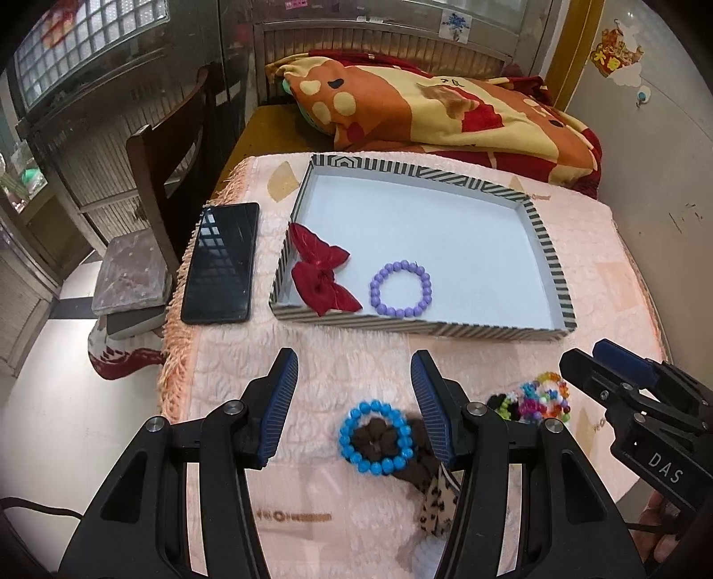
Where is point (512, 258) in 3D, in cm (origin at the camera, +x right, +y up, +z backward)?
(21.1, 4.3, -31.8)

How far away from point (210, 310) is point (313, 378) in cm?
12.2

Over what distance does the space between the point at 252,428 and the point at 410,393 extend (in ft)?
0.607

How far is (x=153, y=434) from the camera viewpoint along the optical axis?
5.8cm

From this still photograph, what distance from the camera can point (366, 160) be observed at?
33.7 centimetres

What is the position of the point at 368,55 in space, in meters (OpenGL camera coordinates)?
(0.033, 0.517, -0.436)

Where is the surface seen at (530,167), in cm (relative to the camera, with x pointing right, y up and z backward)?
(32.6, 22.8, -39.0)

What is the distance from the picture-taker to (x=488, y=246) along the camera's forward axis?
1.062ft

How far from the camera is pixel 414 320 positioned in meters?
0.224

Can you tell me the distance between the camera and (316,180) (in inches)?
13.92

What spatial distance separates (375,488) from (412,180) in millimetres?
368

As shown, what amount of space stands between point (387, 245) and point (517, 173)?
1.058 ft

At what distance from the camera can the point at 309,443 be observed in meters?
0.200

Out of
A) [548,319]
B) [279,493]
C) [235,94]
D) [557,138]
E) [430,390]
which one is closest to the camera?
[430,390]

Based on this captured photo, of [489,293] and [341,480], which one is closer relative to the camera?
[341,480]

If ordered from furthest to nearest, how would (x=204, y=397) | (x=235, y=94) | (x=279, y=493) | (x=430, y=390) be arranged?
(x=235, y=94)
(x=204, y=397)
(x=279, y=493)
(x=430, y=390)

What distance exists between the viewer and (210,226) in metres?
0.293

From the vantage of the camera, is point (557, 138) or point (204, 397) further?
point (557, 138)

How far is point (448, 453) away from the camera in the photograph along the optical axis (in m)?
0.066

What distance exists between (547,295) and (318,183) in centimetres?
34.0

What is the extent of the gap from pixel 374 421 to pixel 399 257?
0.175m

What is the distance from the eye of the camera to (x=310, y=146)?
1.384 ft
